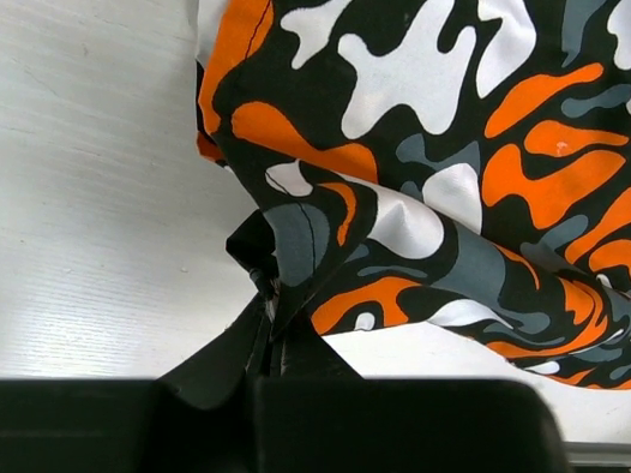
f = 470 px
Input: What's the distance to the spot at (533,235) from the camera position?
Output: Its depth is about 8.8 inches.
Input: What's the distance to the spot at (373,126) from the camera position?
Output: Its depth is about 6.6 inches.
Input: What's the distance to the spot at (48,95) from the camera position?
Output: Its depth is about 5.4 inches.
Input: What's the distance to the spot at (563,342) from the camera position?
Output: Its depth is about 10.1 inches.
Input: What's the distance to the spot at (308,444) from the camera position?
Output: Its depth is about 1.2 inches.
